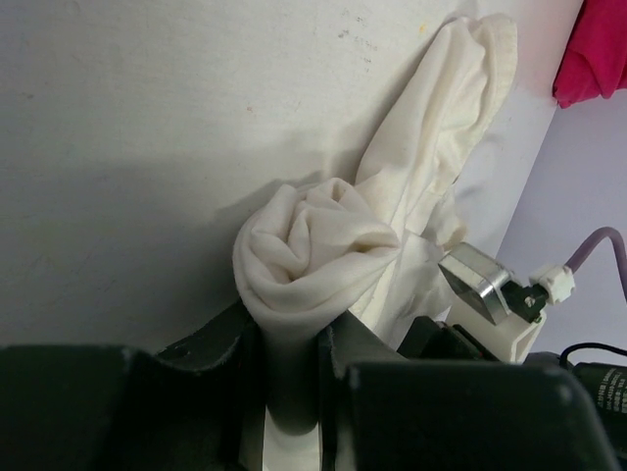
How far away from the viewer does the point at <48, 231> sit? Tell me briefly.
Answer:
84mm from the camera.
Quick check: how far is the point at <265, 59> from the point at <48, 231>? Tell me briefly.
Answer:
It's about 73mm.
What distance is the point at <193, 183> from the camera at? Tell me briefly.
Answer:
It's about 109mm away.
How far is the point at <193, 183> located from the point at <362, 117>? Tell me briefly.
Answer:
Roughly 86mm.
Quick one: depth of the point at <362, 117>? Tell me briefly.
Answer:
164mm, roughly.
closer one? the point at <303, 256> / the point at <145, 60>
Tell me briefly.
Answer:
Should be the point at <145, 60>.
Tell me if the point at <265, 59> is nearer to the camera than 200mm. Return a boolean.
Answer:
True
how far the point at <145, 60> from the point at <303, 256>
Tell me briefly.
Answer:
Just about 66mm.
